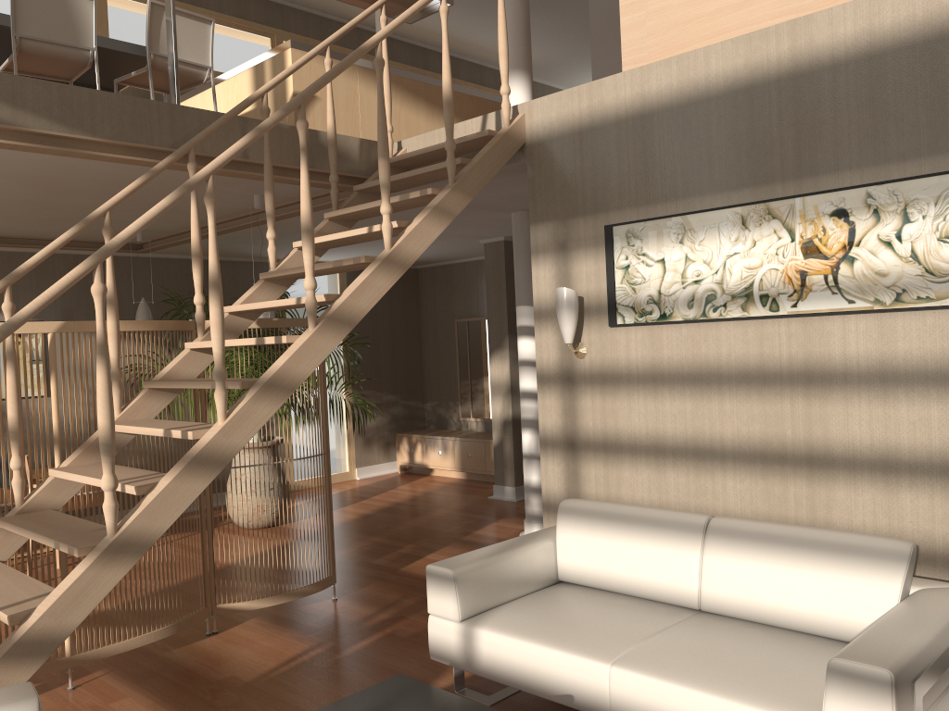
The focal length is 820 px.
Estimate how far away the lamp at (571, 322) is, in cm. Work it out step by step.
Endpoints: (566, 287), (577, 357)
Actual span ≈ 35.0 cm
Span in the image = sqrt((577 - 566)^2 + (357 - 287)^2) = 71 px
Distance from the camera = focal length * actual span / span in the image = 820 * 35.0 / 71 = 404.2 cm
